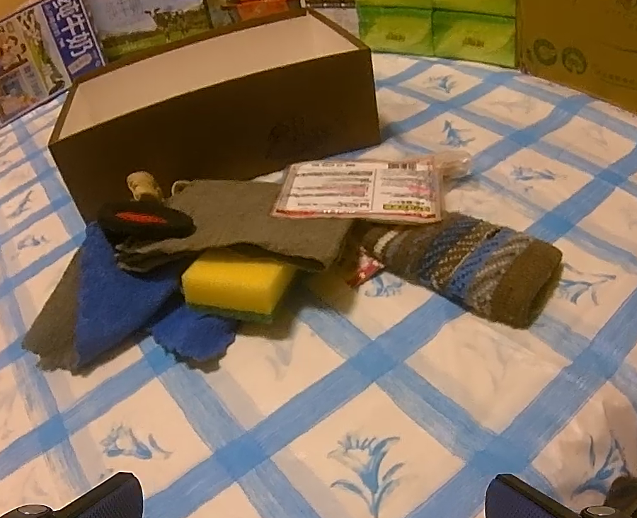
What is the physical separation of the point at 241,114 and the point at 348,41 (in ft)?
0.53

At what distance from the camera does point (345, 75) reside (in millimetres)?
524

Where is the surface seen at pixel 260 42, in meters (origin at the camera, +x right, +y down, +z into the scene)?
(-0.080, -0.310, 0.708)

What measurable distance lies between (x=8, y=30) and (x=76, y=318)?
0.85m

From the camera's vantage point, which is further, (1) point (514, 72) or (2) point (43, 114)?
(2) point (43, 114)

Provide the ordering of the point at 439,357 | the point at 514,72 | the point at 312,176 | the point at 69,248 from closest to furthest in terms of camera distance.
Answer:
the point at 439,357
the point at 312,176
the point at 69,248
the point at 514,72

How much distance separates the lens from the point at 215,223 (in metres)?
0.44

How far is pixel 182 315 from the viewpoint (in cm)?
41.5

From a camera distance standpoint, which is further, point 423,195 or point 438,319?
point 423,195

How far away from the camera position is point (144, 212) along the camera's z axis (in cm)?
43.4

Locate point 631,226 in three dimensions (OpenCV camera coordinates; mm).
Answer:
(281, -40, 421)

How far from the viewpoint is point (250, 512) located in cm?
28.6

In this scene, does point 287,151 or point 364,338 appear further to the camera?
point 287,151

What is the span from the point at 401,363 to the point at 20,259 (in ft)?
1.48

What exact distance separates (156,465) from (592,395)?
29.1cm

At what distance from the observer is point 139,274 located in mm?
421

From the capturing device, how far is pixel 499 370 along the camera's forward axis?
0.33 metres

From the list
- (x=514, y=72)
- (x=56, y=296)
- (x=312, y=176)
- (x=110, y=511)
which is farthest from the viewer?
(x=514, y=72)

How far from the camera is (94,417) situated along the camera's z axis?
35.7cm

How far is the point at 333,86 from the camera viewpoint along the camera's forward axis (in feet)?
1.73

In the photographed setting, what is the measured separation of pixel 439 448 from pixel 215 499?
0.462 feet

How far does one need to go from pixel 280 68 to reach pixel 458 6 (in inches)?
14.80

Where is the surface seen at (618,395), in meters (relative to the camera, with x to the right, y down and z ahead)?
(0.196, 0.081, 0.297)
